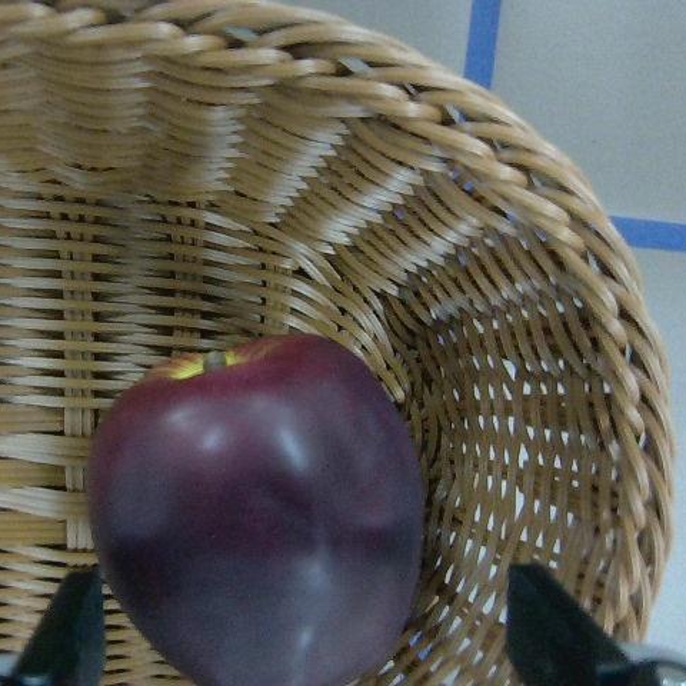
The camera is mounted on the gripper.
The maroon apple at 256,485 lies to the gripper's left.
